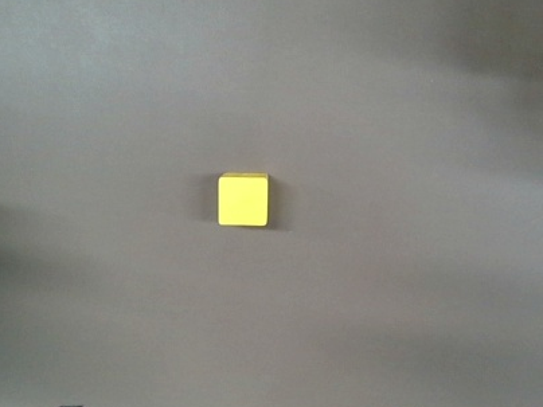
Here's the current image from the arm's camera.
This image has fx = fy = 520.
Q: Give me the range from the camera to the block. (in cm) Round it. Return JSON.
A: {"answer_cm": 53}
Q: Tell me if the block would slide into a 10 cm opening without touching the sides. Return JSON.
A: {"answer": true}
